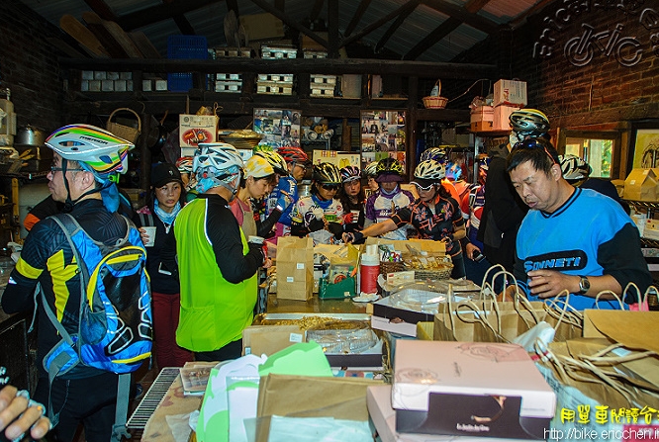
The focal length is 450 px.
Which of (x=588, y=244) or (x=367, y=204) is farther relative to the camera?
(x=367, y=204)

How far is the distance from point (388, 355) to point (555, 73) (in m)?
6.24

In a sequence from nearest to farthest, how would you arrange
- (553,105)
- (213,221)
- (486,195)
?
1. (213,221)
2. (486,195)
3. (553,105)

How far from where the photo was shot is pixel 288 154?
631cm

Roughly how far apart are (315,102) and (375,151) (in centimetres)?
153

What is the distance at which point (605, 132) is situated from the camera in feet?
16.9

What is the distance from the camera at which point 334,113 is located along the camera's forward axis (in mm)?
8858

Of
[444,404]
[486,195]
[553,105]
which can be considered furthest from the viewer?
[553,105]

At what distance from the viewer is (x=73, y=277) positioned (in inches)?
82.8

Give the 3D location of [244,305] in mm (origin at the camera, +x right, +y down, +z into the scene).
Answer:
(-530, 526, 2852)

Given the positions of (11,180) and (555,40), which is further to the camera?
(555,40)

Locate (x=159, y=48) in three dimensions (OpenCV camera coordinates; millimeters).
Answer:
(-3908, -3967, 10411)

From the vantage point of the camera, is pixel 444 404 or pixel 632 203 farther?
pixel 632 203

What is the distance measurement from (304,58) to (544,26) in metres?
4.11

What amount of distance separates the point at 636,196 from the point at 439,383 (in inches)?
161

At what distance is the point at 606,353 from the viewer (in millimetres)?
1329

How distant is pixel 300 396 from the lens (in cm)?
129

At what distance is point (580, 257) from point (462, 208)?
385cm

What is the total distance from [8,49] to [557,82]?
7.84m

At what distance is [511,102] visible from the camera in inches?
286

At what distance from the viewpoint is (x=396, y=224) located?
4.83 meters

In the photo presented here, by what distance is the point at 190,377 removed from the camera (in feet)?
6.24

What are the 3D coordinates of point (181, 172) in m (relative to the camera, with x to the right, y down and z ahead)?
(-1.75, -0.58, 5.37)
